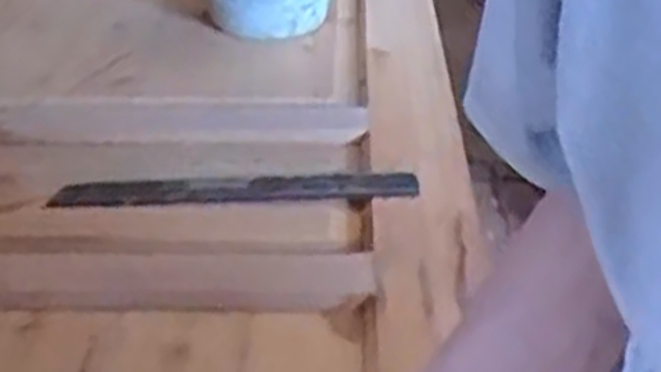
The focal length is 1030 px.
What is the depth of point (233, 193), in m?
1.036
